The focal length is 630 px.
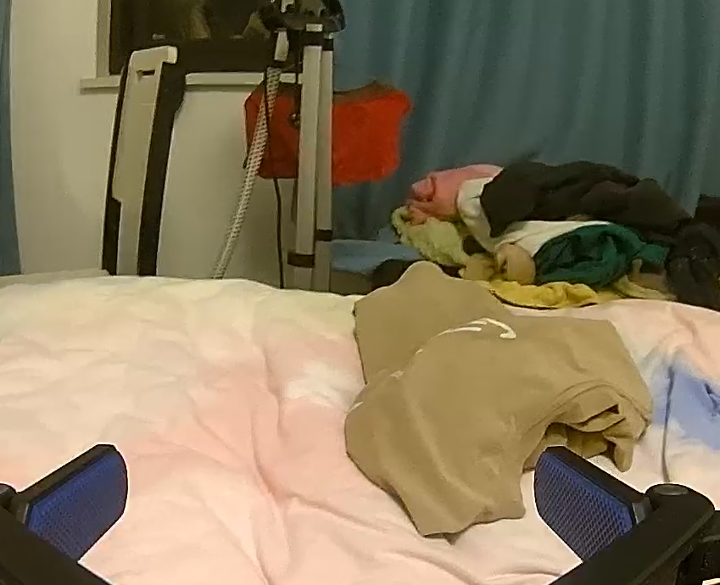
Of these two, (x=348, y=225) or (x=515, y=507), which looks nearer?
(x=515, y=507)

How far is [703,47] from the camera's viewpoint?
1.476 metres

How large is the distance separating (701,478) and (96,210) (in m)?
1.709

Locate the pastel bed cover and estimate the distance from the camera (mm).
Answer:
[175,388], 493 mm

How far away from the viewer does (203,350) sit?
559mm

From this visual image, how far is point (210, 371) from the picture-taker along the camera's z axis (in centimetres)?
52.3

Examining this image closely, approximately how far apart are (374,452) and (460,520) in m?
0.075

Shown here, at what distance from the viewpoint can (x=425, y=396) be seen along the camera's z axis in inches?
16.43

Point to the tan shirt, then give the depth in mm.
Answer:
(488, 397), 412 mm

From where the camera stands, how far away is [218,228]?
5.698 feet

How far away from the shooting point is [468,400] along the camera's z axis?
411 mm

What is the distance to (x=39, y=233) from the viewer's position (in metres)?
1.735

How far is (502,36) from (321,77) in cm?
62.6

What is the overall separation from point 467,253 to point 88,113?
1122 millimetres

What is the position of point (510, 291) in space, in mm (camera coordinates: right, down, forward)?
(303, -3, 1252)

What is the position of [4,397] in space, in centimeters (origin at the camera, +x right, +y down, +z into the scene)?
(-28.2, 8.3, 44.4)

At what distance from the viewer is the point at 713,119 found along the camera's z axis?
1.565 m

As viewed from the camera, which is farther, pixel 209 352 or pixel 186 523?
pixel 209 352

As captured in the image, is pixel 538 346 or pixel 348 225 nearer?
pixel 538 346
